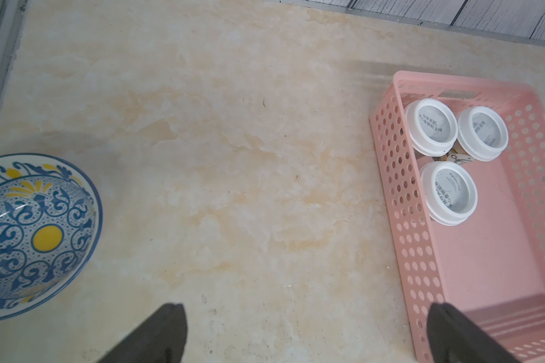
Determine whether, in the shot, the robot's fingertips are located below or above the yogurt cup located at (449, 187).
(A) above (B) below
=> B
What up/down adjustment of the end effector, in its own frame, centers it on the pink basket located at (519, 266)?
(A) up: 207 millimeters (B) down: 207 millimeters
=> B
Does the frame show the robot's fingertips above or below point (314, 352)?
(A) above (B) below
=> A
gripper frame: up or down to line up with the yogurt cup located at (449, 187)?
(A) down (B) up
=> A
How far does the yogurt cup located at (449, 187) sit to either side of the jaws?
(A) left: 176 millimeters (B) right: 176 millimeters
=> B
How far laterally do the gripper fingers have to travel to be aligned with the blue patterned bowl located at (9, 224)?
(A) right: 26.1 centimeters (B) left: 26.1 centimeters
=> B
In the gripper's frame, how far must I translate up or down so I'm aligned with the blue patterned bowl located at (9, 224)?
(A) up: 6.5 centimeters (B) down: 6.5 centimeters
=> B
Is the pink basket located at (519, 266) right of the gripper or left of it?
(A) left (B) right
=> B
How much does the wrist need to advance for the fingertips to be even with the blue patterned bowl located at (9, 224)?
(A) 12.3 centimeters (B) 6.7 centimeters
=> A
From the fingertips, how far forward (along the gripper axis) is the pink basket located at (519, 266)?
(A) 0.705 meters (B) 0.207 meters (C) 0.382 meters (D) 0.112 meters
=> B
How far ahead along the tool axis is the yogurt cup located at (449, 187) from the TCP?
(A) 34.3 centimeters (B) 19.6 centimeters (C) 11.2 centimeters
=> B
